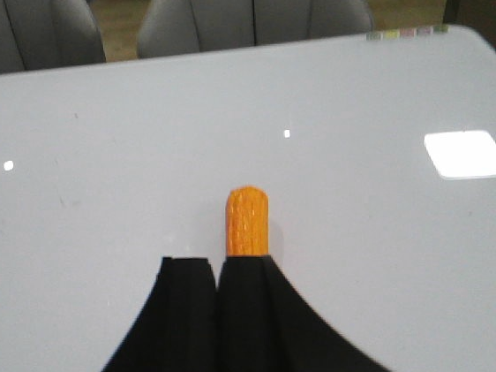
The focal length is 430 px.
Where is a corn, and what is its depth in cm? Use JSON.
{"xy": [247, 201], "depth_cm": 44.7}
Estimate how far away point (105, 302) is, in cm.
43.2
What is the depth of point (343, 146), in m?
0.556
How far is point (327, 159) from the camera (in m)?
0.542
